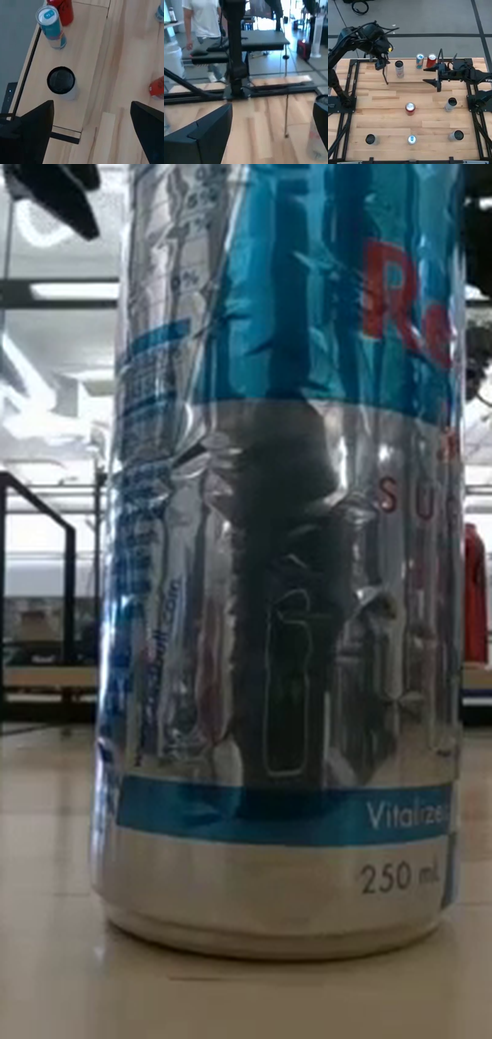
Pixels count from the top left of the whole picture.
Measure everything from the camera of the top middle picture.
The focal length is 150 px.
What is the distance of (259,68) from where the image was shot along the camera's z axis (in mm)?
3164

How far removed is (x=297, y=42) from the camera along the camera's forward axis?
11.854 ft

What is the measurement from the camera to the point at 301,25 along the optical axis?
16.313 feet

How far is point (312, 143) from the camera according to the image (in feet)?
1.081

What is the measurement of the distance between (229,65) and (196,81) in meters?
2.194

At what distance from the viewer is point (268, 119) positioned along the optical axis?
21.57 inches

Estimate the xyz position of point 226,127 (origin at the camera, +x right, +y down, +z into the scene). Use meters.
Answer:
(-0.012, 0.028, 0.092)

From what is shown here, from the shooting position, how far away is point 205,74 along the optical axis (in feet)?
9.543

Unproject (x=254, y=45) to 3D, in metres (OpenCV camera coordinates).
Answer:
(0.060, -0.251, 1.030)

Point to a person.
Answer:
(205,27)

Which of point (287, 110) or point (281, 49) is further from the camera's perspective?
point (281, 49)

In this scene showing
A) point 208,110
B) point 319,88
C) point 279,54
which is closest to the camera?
point 208,110

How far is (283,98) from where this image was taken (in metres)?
0.656

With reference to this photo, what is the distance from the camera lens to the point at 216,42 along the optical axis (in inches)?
52.78

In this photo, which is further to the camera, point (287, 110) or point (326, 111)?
point (287, 110)

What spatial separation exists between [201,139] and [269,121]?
1.633ft

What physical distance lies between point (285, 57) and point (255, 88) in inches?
29.47

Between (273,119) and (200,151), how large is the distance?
506mm
